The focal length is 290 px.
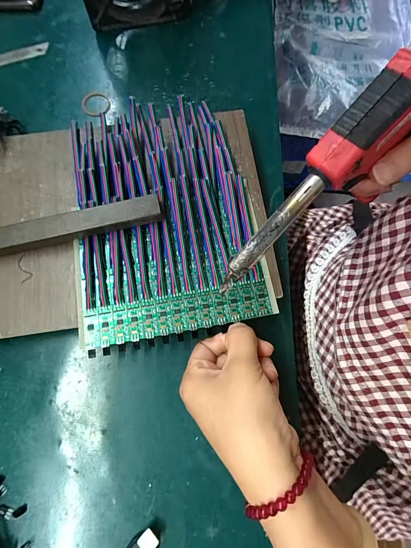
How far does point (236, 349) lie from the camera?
205 mm

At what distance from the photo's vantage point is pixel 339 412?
30.1cm

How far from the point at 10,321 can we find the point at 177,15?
41.3 centimetres

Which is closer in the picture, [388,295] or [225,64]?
[388,295]

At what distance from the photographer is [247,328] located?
0.217m

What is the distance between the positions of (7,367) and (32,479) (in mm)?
95

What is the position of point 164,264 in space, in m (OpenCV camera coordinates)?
(-0.036, -0.008, 0.253)

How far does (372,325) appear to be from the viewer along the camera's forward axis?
8.16 inches

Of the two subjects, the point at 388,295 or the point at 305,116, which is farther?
the point at 305,116

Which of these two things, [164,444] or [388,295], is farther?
[164,444]

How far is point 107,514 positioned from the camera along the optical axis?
230mm

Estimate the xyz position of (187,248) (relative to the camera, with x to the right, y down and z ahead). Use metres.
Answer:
(-0.016, -0.023, 0.258)

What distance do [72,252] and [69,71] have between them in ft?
0.832

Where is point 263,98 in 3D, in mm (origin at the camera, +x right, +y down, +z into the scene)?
(71, -215, 354)

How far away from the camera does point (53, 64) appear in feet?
1.163

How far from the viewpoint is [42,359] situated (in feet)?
0.864

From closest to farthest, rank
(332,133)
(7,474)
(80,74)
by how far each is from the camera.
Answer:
(332,133) < (7,474) < (80,74)

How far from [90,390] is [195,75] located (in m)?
0.371

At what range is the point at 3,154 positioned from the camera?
28.6cm

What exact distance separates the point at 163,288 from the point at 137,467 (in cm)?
15.0

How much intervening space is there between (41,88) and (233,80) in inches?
9.02

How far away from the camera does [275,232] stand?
0.650ft

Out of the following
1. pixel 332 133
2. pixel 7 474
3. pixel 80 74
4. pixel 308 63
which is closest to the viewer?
pixel 332 133
